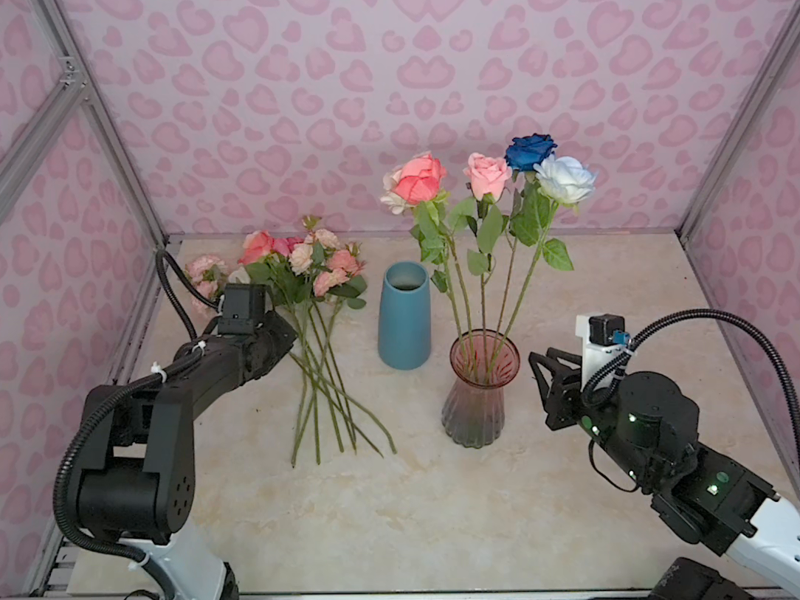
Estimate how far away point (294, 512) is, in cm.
85.6
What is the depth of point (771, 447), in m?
0.950
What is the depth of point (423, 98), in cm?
102.2
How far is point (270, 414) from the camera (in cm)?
96.1
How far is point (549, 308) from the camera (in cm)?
110.2
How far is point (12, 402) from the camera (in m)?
0.822
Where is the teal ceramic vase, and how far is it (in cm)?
(404, 314), 91.2 cm
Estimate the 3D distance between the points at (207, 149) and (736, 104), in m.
1.014
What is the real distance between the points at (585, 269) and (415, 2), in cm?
62.5
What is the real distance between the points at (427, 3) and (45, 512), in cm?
103.0
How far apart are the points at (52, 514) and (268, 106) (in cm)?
78.9
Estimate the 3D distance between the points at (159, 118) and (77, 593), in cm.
79.8
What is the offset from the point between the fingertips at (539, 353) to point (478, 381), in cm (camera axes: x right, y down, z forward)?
-7.9, 3.9, 1.4
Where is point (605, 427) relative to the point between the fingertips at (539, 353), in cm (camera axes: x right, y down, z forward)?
4.0, 6.6, -12.4
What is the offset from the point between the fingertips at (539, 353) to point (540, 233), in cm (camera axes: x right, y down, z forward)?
-0.4, -15.9, -1.9
